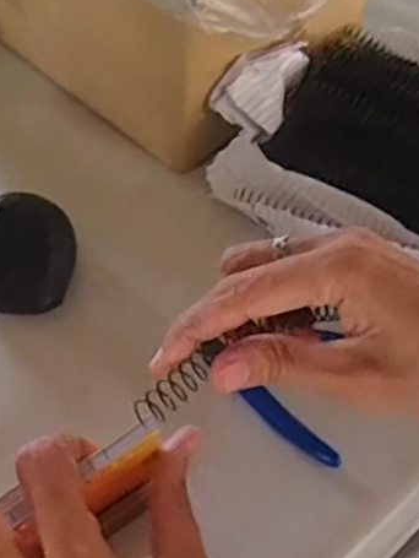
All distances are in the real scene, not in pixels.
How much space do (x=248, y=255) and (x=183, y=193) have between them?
24.5 centimetres

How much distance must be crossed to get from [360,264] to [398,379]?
0.145ft

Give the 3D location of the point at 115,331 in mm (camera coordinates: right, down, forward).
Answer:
(-59, 33, 492)

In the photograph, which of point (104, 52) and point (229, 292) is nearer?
point (229, 292)

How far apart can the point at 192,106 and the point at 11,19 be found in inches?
7.09

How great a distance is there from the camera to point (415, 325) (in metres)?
0.283

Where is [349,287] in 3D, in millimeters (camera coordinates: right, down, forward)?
(50, 3, 281)

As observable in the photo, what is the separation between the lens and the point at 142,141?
0.571 meters

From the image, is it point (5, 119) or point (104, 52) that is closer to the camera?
point (104, 52)

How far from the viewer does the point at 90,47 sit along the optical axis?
1.726 feet

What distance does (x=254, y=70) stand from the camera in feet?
1.747

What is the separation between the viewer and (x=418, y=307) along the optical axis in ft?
0.933

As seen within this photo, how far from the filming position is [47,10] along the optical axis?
53.3 cm

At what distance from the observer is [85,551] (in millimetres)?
250

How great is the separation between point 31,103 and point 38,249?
0.556 ft

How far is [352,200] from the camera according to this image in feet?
1.675

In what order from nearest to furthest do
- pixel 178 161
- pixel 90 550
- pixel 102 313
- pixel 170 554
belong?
1. pixel 90 550
2. pixel 170 554
3. pixel 102 313
4. pixel 178 161

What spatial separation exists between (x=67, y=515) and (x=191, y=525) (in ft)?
0.187

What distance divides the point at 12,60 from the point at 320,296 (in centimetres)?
44.7

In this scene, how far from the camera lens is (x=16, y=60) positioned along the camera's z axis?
0.637 m

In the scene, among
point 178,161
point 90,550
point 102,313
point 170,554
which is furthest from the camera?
point 178,161

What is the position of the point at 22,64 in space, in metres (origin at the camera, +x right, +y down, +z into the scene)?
(-0.155, -0.178, 0.635)
